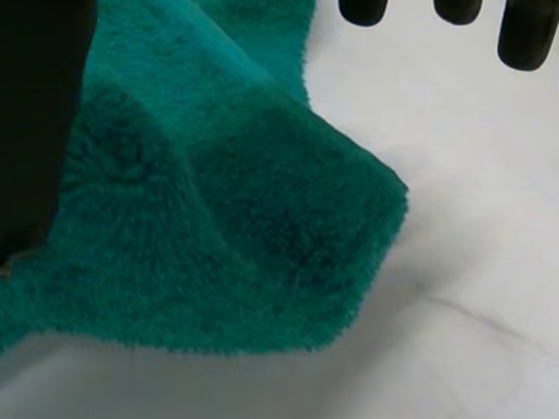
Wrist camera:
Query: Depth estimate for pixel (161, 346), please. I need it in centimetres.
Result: 16.7cm.
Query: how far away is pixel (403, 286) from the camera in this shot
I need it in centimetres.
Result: 21.9cm.
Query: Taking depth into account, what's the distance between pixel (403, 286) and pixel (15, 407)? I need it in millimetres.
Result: 133mm.
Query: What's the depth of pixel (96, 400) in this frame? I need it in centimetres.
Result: 15.1cm.
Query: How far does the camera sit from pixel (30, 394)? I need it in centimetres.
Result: 14.7cm.
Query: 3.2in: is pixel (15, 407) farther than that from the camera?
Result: Yep.
